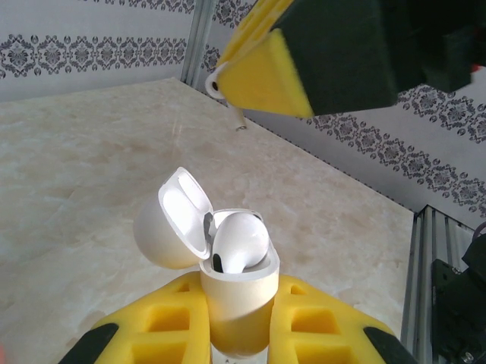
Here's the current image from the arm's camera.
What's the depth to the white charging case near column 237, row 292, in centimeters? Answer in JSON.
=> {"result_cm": 7.1}
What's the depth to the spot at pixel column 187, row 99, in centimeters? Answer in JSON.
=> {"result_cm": 75.3}
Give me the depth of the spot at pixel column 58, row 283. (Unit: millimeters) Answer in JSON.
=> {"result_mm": 296}
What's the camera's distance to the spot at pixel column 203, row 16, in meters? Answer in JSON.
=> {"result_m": 0.799}
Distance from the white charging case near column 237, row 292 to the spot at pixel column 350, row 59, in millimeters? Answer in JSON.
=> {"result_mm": 86}
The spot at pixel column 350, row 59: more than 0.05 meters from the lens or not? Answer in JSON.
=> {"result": true}
